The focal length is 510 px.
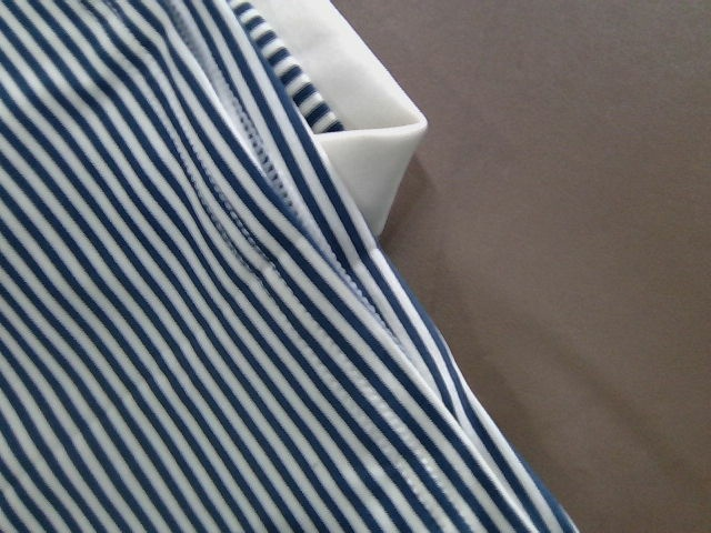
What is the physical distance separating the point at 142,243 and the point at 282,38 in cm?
7.3

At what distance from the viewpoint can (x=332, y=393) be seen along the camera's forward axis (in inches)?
5.61

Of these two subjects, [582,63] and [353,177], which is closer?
[353,177]

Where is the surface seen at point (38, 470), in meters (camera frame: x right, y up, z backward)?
(-0.091, -0.059, -0.146)

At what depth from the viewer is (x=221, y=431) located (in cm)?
14.5

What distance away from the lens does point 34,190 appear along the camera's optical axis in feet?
0.488

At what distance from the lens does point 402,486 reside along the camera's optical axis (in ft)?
0.461

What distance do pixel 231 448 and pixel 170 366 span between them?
0.029 metres

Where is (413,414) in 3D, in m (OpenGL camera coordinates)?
(0.016, -0.041, -0.140)

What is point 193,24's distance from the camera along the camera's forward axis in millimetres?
149

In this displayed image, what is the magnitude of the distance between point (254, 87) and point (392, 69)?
45 millimetres

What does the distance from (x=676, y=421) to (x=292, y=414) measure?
0.112 meters

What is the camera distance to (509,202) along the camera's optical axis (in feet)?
0.518

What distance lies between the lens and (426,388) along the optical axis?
0.458ft

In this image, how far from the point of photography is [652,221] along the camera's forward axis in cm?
15.7

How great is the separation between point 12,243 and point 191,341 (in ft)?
0.194

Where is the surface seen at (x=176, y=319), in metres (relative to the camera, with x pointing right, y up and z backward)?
(-0.052, -0.016, -0.149)

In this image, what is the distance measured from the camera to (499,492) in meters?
0.138

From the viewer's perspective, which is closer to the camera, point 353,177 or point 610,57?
point 353,177

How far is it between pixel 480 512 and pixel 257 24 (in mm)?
151
